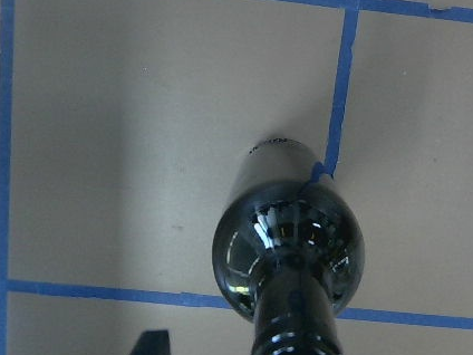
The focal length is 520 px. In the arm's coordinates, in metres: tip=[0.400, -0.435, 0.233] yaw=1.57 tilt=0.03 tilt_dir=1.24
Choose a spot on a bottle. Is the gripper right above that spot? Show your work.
Bottle: at (287, 250)
Going straight down, the gripper lands at: (323, 334)
Gap right in the picture ≈ -0.009 m
Gap up in the picture ≈ 0.008 m
Picture right, in the arm's axes = (cos(yaw), sin(yaw)) = (cos(1.57), sin(1.57)) = (0.001, 1.000)
Picture up, in the arm's axes = (-sin(yaw), cos(yaw)) = (-1.000, 0.001)
Move = gap right × picture right + gap up × picture up = -0.009 × (0.001, 1.000) + 0.008 × (-1.000, 0.001) = (-0.008, -0.009) m
Target = tip + move = (0.400, -0.435) + (-0.008, -0.009) = (0.392, -0.444) m
Distance to move = √((-0.008)² + (-0.009)²) = 0.012 m
Lined up (within 0.02 m)? 0.012 < 0.02, so yes
